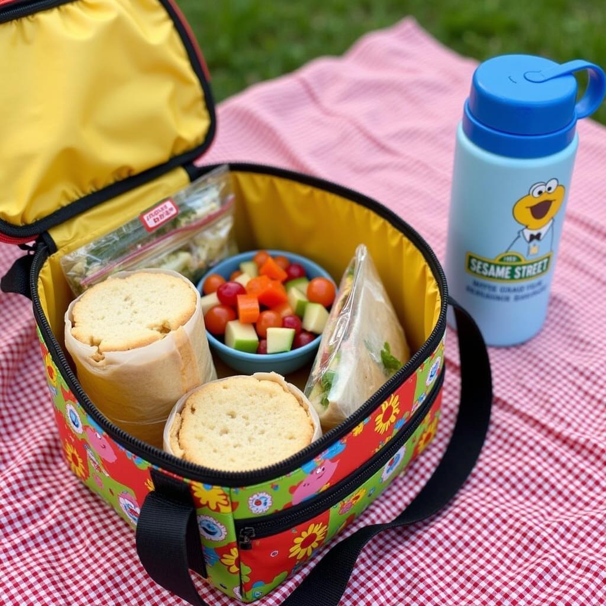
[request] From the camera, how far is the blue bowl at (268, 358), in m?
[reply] The blue bowl at (268, 358) sits about 0.875 m away.
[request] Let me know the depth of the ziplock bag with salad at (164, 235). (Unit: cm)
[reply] Looks like 93.2 cm.
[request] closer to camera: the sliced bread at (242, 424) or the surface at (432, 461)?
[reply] The sliced bread at (242, 424) is in front.
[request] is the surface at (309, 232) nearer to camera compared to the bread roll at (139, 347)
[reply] no
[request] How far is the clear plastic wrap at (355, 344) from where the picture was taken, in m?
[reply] 0.840 m, roughly.
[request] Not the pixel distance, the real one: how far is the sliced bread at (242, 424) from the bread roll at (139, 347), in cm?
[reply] Roughly 8.5 cm in a straight line.
